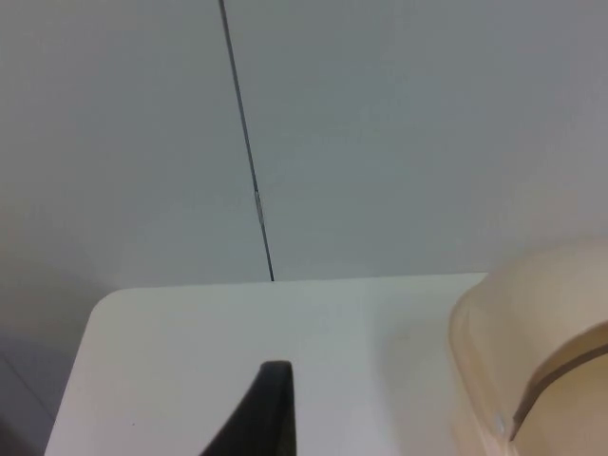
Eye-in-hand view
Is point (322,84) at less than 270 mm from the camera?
No.
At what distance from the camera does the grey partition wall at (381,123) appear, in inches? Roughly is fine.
21
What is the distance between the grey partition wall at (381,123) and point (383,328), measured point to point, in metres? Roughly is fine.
0.24
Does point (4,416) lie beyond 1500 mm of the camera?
No.
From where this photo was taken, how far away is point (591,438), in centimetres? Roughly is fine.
36
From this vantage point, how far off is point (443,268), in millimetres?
685
